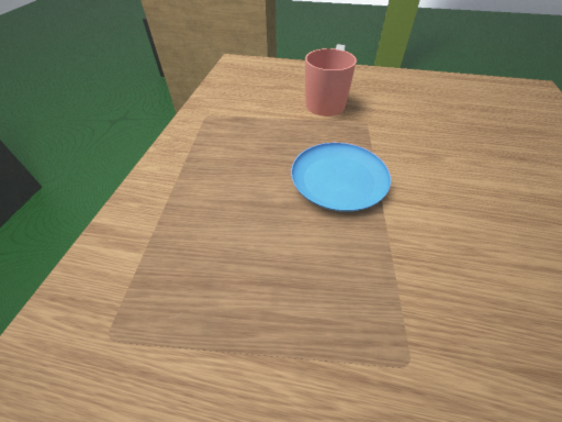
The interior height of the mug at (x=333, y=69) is 0.088 m.
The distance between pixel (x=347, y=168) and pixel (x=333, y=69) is 0.252 m.
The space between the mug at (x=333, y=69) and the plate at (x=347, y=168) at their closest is 0.110 m.
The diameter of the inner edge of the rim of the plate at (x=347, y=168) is 0.153 m.
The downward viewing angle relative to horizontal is 50 degrees.
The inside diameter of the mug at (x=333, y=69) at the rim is 0.091 m.
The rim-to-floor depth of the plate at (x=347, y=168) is 0.015 m.
